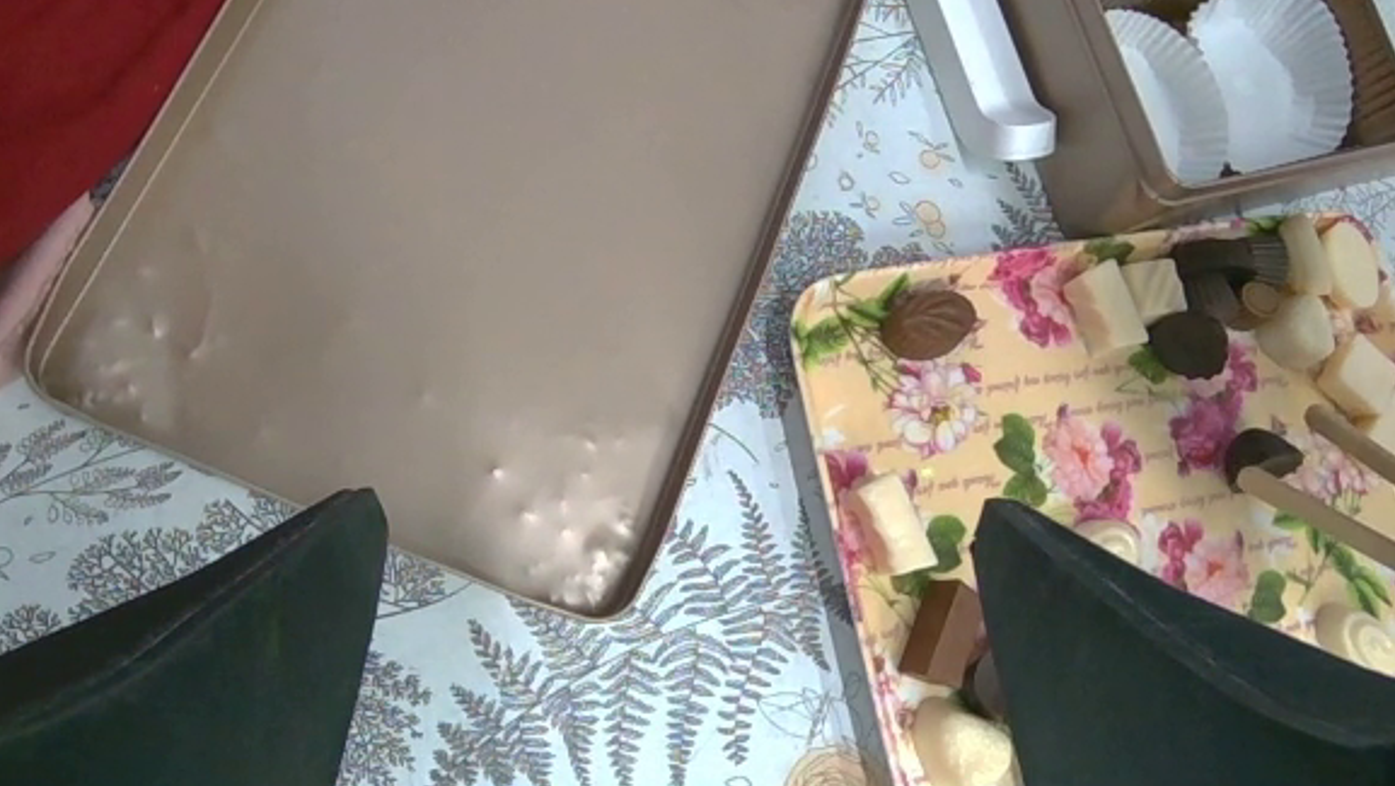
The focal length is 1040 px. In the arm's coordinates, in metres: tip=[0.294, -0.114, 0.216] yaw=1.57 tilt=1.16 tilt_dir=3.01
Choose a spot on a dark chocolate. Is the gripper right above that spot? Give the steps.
Dark chocolate: at (1188, 337)
Spot straight below the gripper: (512, 601)
Gap right in the picture: about 0.266 m
Gap up in the picture: about 0.109 m
Picture right, in the arm's axes = (cos(yaw), sin(yaw)) = (cos(1.57), sin(1.57)) = (0.001, 1.000)
Picture up, in the arm's axes = (-sin(yaw), cos(yaw)) = (-1.000, 0.001)
Move = gap right * picture right + gap up * picture up = 0.266 * (0.001, 1.000) + 0.109 * (-1.000, 0.001) = (-0.109, 0.266) m
New position = tip + move = (0.294, -0.114) + (-0.109, 0.266) = (0.185, 0.152) m
Length of the move = sqrt((-0.109)^2 + 0.266^2) = 0.287 m
Lined up (within 0.02 m)? 0.287 >= 0.02, so no
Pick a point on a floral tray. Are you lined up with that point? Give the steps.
Floral tray: at (1045, 426)
Spot straight below the gripper: (512, 601)
Gap right in the picture: about 0.204 m
Gap up in the picture: about 0.071 m
Picture right, in the arm's axes = (cos(yaw), sin(yaw)) = (cos(1.57), sin(1.57)) = (0.001, 1.000)
Picture up, in the arm's axes = (-sin(yaw), cos(yaw)) = (-1.000, 0.001)
Move = gap right * picture right + gap up * picture up = 0.204 * (0.001, 1.000) + 0.071 * (-1.000, 0.001) = (-0.071, 0.204) m
New position = tip + move = (0.294, -0.114) + (-0.071, 0.204) = (0.223, 0.090) m
Length of the move = sqrt((-0.071)^2 + 0.204^2) = 0.216 m
Lined up (within 0.02 m)? 0.216 >= 0.02, so no
